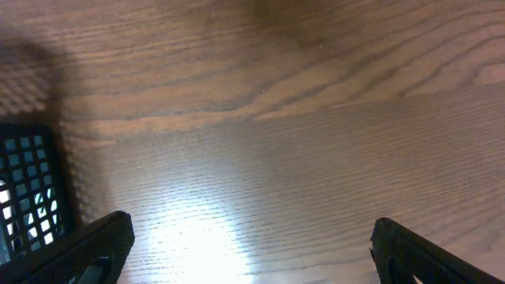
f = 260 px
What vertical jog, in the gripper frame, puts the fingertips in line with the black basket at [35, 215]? 76 mm down
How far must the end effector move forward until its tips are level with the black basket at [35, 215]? 96 mm
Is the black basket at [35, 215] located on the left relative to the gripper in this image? Yes
